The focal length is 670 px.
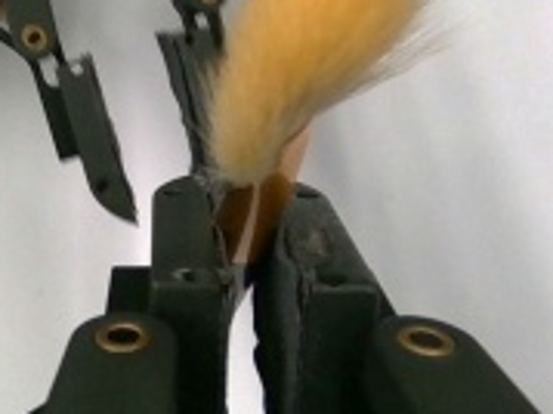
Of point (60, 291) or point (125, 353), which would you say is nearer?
point (125, 353)

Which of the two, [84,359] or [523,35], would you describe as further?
[523,35]

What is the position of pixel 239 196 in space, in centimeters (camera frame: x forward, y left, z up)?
(9.1, 0.5, 0.1)

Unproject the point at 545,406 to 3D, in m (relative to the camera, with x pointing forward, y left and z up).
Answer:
(0.230, -0.083, -0.063)

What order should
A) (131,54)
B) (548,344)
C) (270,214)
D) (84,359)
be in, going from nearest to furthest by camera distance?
1. (84,359)
2. (270,214)
3. (548,344)
4. (131,54)

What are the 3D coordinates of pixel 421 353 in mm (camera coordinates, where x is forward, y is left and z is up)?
(70, -14, -14)

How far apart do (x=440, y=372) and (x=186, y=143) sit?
214 millimetres

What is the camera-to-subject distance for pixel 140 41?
0.293m

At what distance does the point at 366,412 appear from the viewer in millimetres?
74

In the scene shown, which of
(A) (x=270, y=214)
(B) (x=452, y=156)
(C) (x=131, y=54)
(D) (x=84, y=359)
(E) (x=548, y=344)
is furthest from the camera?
(C) (x=131, y=54)

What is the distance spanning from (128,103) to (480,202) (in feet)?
0.472

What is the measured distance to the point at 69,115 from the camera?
14.7cm

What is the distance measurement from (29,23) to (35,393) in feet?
0.462

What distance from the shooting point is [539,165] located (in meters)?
0.267

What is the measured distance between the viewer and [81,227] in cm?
25.6

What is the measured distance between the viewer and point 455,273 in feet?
0.816

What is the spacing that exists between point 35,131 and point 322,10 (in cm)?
22.6

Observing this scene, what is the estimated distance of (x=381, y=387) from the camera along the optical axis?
0.069m

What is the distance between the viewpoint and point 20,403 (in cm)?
22.7

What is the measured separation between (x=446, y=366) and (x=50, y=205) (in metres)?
0.220

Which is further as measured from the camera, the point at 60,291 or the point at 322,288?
the point at 60,291

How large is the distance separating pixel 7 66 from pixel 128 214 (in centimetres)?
17.0

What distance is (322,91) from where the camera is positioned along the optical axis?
7.9cm
